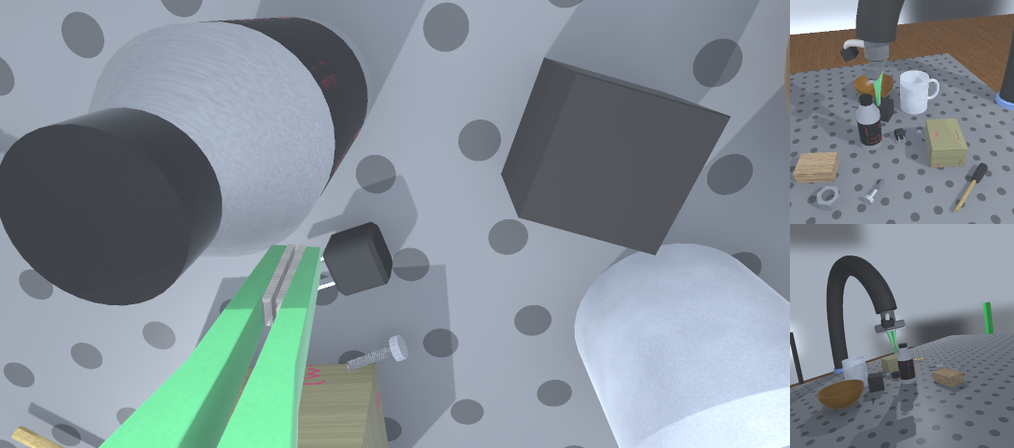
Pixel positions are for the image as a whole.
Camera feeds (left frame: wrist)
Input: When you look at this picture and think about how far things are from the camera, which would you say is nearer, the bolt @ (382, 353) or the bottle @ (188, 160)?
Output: The bottle
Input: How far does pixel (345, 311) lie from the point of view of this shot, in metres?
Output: 0.241 metres
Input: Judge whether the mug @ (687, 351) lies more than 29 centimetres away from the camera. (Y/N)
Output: N
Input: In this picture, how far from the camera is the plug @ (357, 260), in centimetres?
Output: 20.4 centimetres
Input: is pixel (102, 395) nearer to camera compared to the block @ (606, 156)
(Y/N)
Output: N
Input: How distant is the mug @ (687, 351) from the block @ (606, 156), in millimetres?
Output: 69 millimetres
